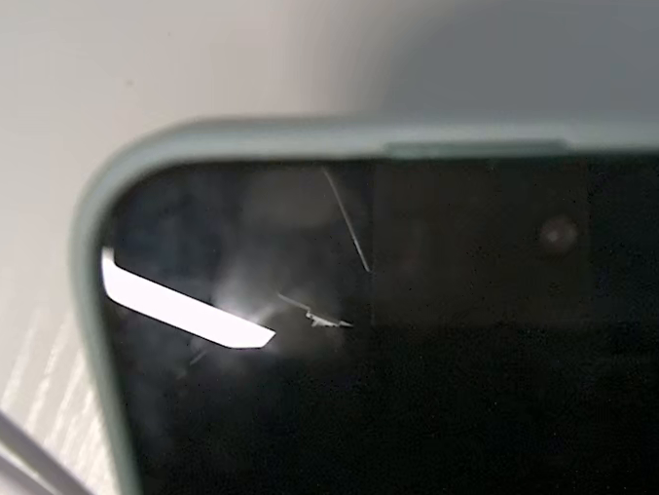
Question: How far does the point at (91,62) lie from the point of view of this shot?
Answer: 10.9 cm.

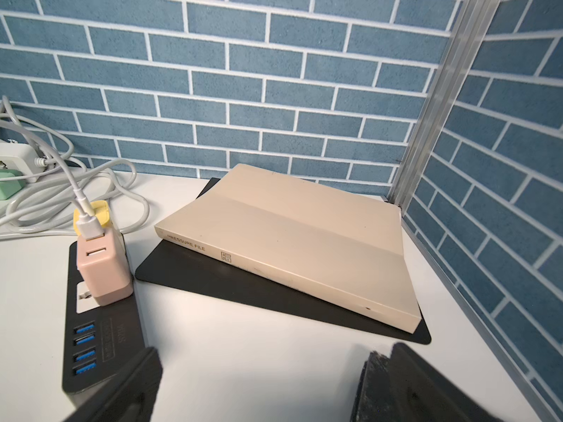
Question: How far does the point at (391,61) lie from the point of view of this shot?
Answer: 41.5 cm.

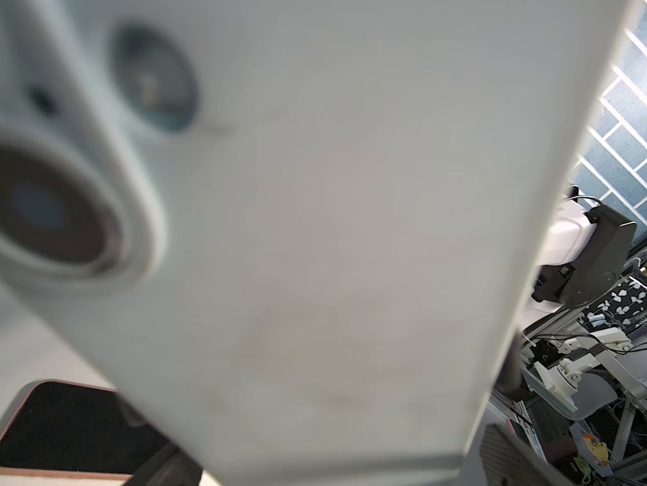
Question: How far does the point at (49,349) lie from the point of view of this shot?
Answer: 31.1 cm.

